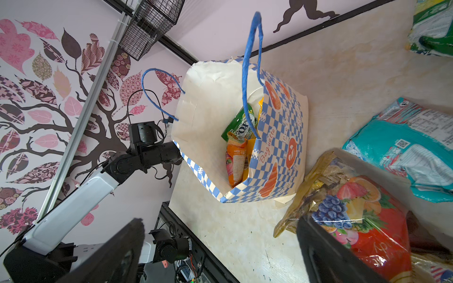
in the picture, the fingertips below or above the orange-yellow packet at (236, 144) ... below
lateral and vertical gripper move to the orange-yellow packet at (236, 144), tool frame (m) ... right by 0.04, then down by 0.13
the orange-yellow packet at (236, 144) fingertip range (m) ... 0.34
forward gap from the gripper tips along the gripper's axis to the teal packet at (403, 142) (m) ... 0.16
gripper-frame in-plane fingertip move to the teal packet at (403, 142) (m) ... right by 0.29, then down by 0.03
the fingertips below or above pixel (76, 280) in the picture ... above
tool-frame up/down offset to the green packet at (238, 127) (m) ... down by 0.12
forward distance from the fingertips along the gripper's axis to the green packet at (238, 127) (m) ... 0.41
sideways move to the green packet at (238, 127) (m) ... right by 0.05
